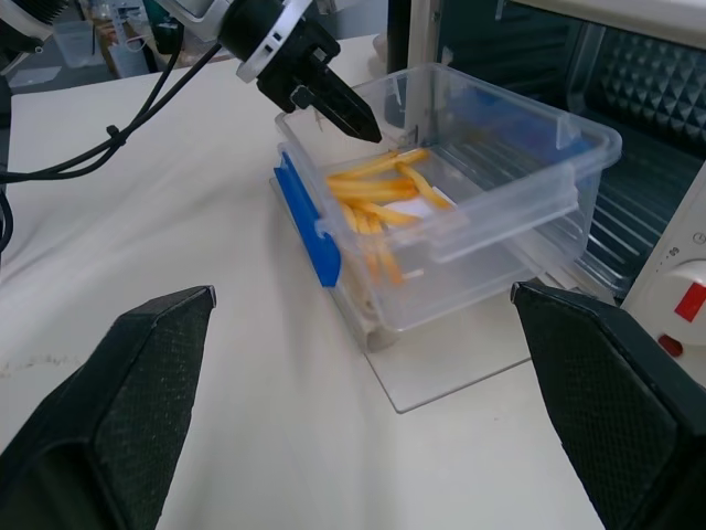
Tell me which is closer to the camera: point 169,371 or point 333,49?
point 169,371

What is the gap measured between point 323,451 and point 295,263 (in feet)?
0.500

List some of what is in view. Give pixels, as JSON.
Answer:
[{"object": "container", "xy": [442, 210]}]

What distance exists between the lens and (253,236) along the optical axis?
36.8 cm

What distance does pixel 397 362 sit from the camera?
0.264 metres

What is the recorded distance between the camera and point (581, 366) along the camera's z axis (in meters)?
0.074

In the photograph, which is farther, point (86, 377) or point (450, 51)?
point (450, 51)

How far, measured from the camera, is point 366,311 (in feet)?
0.874

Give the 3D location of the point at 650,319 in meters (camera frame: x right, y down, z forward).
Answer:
(0.160, 0.029, 0.226)

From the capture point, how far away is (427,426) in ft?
0.764

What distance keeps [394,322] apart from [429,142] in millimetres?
226

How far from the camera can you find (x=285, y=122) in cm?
33.8

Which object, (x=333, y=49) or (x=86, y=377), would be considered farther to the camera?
(x=333, y=49)

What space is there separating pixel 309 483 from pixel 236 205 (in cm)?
26.4

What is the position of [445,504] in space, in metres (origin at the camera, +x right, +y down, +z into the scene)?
(0.047, 0.113, 0.203)

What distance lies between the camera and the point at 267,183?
0.432 meters

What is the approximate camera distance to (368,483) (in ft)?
0.697

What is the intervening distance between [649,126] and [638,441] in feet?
1.437
